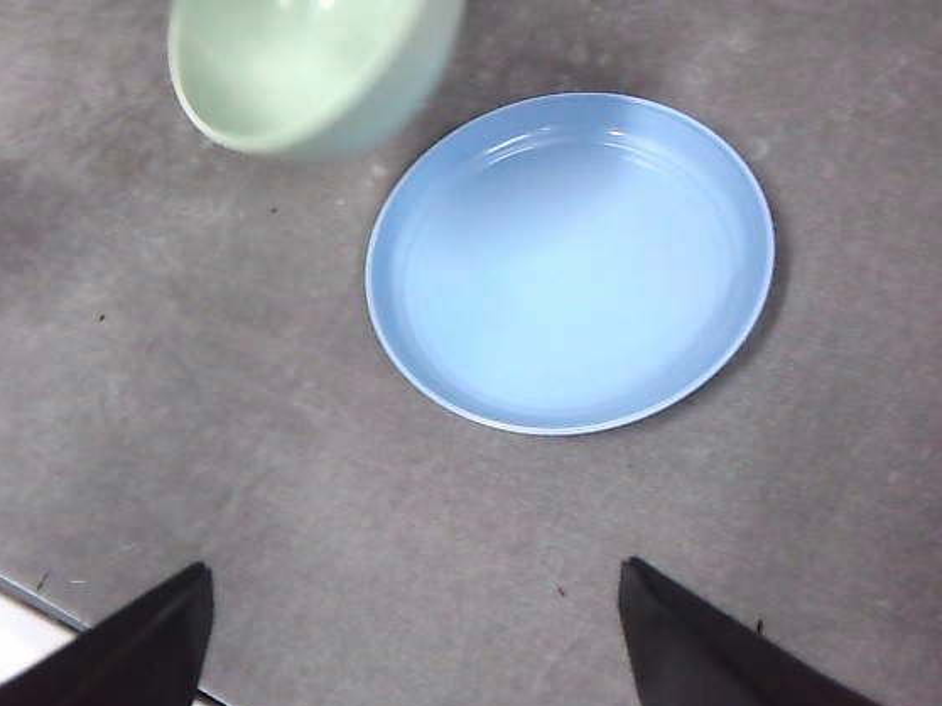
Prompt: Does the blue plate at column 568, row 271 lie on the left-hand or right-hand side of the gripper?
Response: right

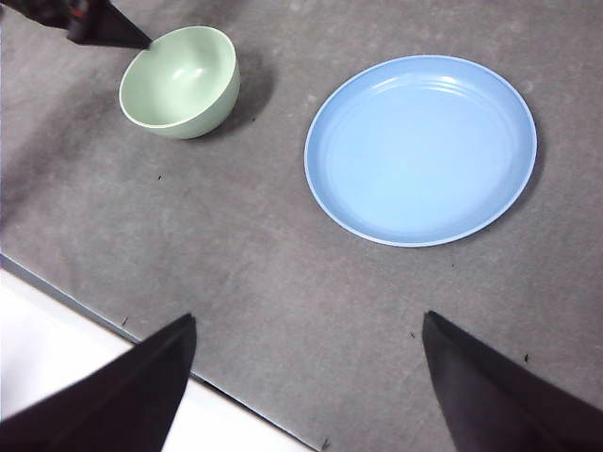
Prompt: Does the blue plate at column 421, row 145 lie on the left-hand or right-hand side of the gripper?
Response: right

